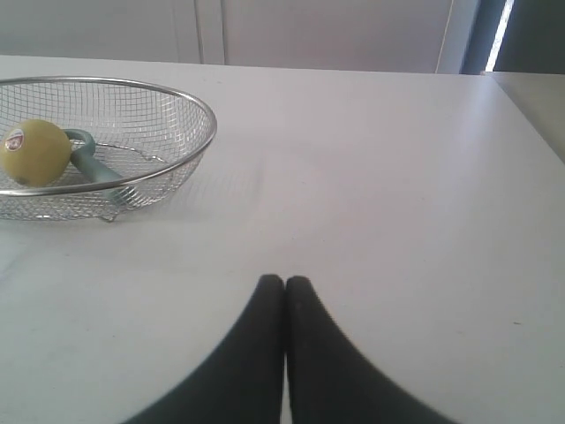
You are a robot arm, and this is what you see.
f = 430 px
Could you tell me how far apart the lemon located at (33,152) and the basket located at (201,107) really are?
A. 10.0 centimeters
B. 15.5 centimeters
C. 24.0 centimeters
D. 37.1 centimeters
B.
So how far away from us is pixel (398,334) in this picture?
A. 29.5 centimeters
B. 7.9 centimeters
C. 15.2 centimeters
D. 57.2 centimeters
A.
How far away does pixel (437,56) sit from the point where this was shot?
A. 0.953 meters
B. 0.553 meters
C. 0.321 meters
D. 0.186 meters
A.
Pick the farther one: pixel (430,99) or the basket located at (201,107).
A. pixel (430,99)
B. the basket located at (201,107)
A.
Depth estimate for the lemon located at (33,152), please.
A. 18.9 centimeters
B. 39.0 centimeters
B.
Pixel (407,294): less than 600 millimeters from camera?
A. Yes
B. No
A.
